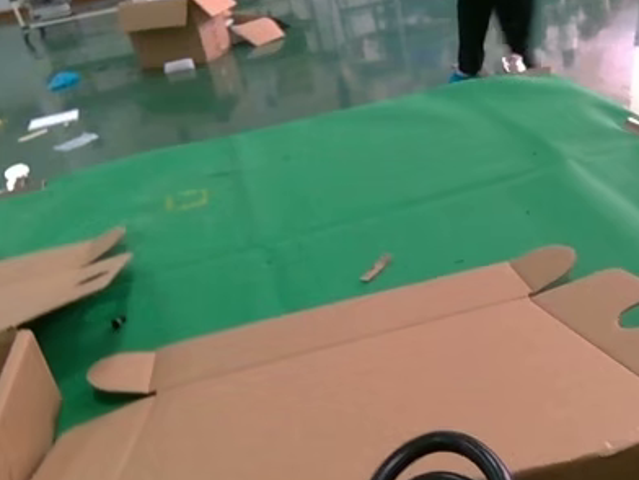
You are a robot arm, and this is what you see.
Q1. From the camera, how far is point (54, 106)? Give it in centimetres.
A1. 398 centimetres

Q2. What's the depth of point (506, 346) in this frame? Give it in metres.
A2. 0.32 metres

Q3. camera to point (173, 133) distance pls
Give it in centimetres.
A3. 324 centimetres

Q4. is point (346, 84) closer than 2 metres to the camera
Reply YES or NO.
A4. NO

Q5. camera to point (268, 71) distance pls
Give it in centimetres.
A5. 397 centimetres

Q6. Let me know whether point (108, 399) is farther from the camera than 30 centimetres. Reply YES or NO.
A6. YES

